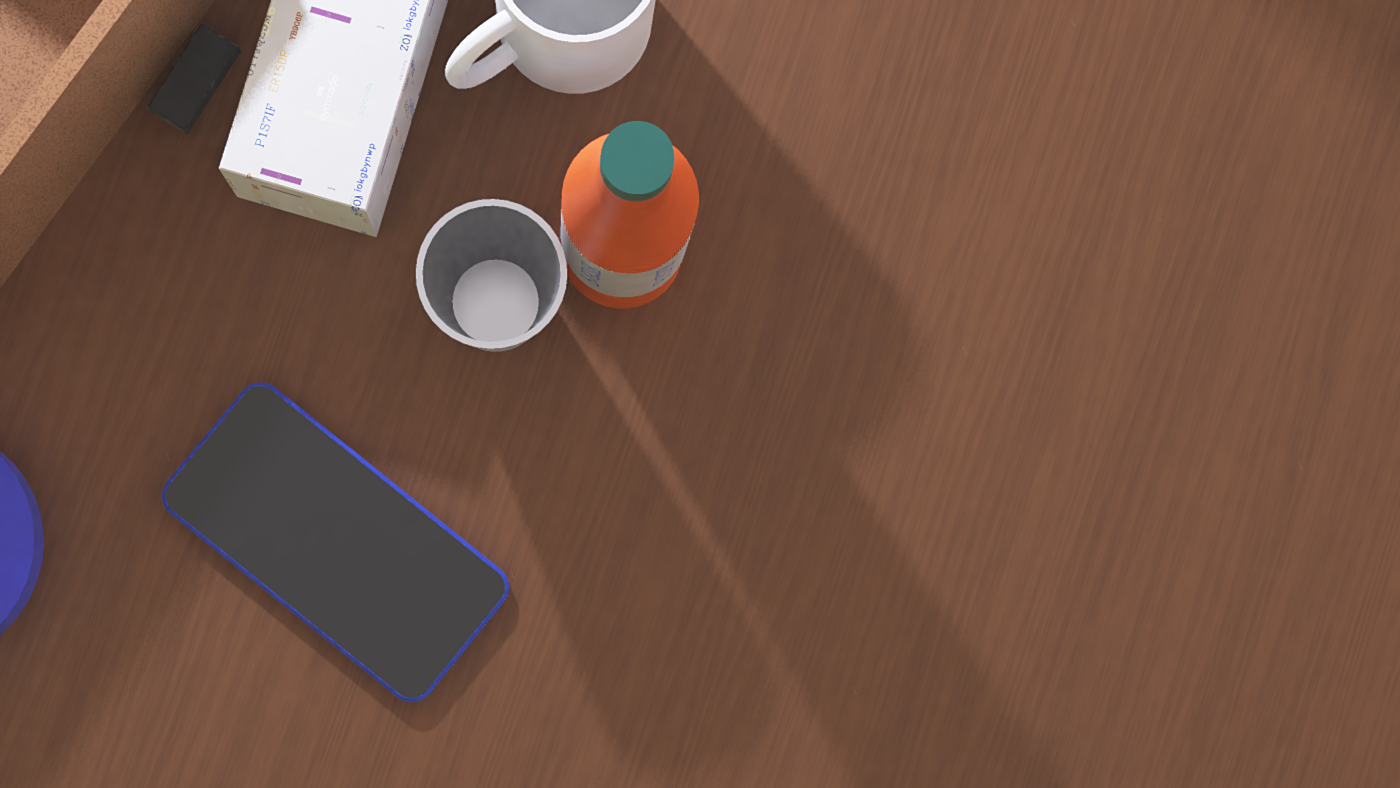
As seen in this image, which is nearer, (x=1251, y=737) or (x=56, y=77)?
(x=56, y=77)

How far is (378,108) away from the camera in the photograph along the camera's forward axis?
4.066 ft

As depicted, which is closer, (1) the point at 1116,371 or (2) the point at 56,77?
(2) the point at 56,77

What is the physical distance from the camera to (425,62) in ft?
4.270

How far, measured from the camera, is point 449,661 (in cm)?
128.2

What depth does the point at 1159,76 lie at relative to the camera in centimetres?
133.9

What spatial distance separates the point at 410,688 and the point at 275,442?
0.439ft

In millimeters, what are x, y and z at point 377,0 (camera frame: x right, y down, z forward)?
(-149, -182, 1245)

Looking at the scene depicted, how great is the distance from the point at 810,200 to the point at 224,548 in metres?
0.329

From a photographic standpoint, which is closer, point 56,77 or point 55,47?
point 56,77

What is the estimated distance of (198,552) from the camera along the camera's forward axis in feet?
4.227

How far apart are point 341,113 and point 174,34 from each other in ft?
0.360

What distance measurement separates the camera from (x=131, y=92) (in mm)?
1286

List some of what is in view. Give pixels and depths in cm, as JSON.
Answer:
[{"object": "mug", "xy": [555, 50], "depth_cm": 123.5}, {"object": "phone", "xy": [335, 542], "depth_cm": 128.4}]

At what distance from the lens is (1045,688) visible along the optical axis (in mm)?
1304

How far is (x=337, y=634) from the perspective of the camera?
1.280 m

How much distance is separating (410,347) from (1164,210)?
0.377m

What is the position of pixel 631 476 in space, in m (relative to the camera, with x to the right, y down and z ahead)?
(-0.033, 0.040, 1.304)
